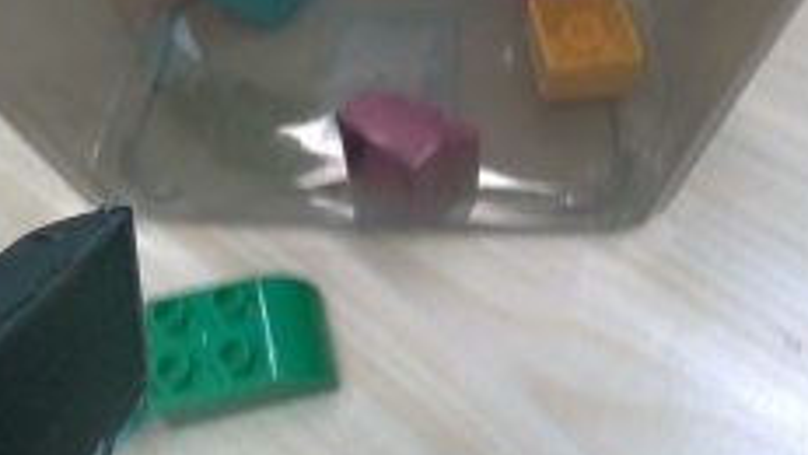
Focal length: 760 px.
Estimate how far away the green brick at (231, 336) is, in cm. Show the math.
Physical size ≈ 3.4 cm
Endpoints: (219, 283), (247, 406)
Size in pixels = √((247 − 219)² + (406 − 283)²) = 126 px
Distance from the camera = focal length × physical size ÷ size in pixels = 760 × 3.4 ÷ 126 = 20.5 cm
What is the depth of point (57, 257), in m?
0.074
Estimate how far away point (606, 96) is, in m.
0.176
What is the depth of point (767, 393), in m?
0.210
